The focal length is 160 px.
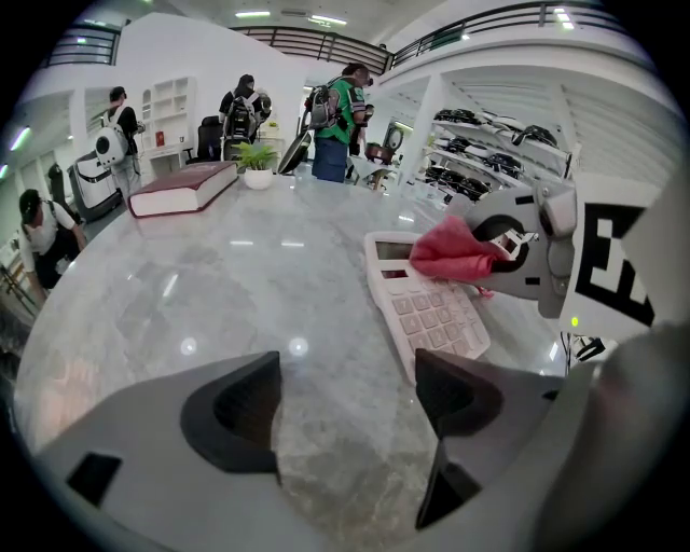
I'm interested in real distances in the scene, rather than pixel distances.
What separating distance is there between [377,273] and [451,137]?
2608 millimetres

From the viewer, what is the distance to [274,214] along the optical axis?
241 mm

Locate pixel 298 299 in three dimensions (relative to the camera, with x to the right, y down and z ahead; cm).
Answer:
(-4.6, 2.2, 14.0)

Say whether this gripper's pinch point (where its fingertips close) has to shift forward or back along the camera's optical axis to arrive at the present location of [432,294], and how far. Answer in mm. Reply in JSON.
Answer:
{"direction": "forward", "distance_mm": 43}

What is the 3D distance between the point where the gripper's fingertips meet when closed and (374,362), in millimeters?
19

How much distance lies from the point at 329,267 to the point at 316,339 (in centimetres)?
8.4

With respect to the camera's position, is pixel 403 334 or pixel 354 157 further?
pixel 354 157

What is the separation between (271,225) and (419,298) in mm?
213

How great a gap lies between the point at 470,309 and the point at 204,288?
27.3 centimetres

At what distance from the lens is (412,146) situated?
6.806 feet

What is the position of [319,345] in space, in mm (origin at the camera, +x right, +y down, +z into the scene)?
(-22, 54, 115)

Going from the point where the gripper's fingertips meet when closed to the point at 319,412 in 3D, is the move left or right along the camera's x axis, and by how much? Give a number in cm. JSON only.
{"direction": "left", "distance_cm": 2.6}

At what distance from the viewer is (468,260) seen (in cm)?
12.8

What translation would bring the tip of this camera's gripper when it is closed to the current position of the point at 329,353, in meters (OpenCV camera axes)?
(-0.023, 0.005, 0.003)

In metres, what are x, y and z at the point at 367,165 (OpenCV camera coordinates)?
(0.190, -1.165, 1.541)

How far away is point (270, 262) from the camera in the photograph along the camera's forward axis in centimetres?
16.4

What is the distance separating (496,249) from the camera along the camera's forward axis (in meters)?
0.128

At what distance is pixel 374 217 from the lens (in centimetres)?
33.2

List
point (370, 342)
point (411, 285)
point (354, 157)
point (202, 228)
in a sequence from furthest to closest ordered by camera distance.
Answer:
point (354, 157), point (202, 228), point (411, 285), point (370, 342)

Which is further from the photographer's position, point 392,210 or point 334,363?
point 392,210

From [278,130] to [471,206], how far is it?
309.8 cm

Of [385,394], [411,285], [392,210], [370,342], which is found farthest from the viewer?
[392,210]

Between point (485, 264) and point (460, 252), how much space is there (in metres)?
0.027

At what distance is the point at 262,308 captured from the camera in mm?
124

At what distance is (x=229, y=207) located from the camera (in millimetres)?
229

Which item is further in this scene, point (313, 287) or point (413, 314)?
point (313, 287)

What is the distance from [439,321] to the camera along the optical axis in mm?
134
